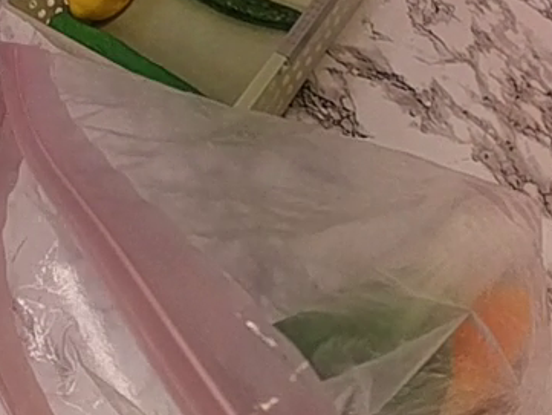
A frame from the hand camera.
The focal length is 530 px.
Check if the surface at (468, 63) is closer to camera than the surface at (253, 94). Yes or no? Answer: No
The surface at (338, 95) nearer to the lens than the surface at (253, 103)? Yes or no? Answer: No
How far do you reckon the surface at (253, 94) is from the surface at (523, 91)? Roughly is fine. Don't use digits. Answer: Twenty-two centimetres
